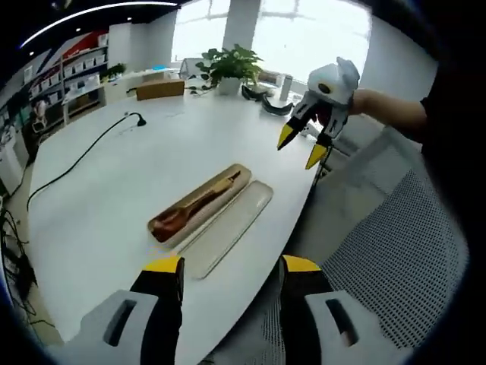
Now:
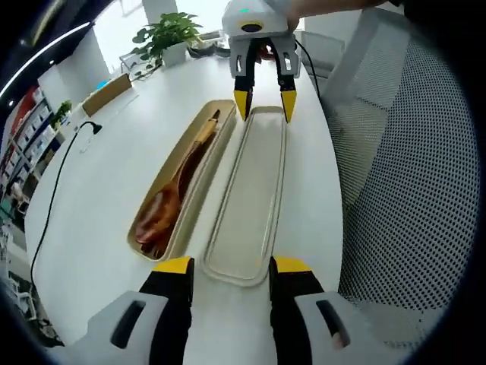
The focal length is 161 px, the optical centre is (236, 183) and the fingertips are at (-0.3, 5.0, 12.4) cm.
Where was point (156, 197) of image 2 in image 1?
[175, 211]
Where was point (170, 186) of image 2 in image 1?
[185, 209]
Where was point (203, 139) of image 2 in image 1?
[217, 191]
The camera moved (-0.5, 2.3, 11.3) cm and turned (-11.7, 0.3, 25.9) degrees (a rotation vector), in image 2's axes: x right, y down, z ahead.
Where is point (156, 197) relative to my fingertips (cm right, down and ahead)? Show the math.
In image 1: (175, 211)
Lens distortion: too large to triangulate
Estimated depth ≈ 14.2 cm
Right of the camera ≈ -7.8 cm
Down from the camera ≈ 1.3 cm
Offset = (right, down, depth) − fingertips = (-7.8, 1.3, 14.2) − (-0.3, 5.0, 12.4) = (-7.5, -3.7, 1.8) cm
Between the fingers? no
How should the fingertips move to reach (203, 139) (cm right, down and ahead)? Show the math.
In image 1: (217, 191)
Lens distortion: too large to triangulate
Estimated depth ≈ 19.3 cm
Right of the camera ≈ -4.1 cm
Down from the camera ≈ -5.5 cm
Offset = (right, down, depth) − fingertips = (-4.1, -5.5, 19.3) − (-0.3, 5.0, 12.4) = (-3.8, -10.5, 6.9) cm
Between the fingers? no
